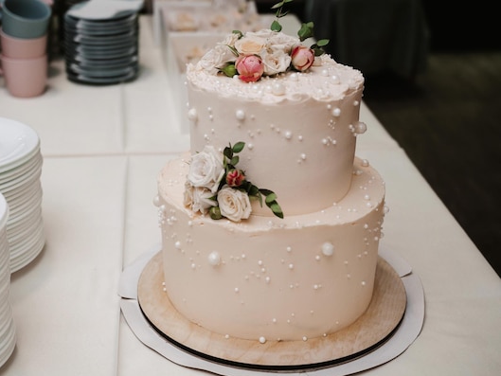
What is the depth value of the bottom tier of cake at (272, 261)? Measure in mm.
I'd say 1030 mm.
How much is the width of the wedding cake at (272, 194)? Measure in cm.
It measures about 22.1 cm.
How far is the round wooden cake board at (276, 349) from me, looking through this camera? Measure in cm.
Its depth is about 105.4 cm.
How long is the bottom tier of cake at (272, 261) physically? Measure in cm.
around 21.3 cm
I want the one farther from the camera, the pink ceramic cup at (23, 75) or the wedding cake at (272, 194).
The pink ceramic cup is more distant.
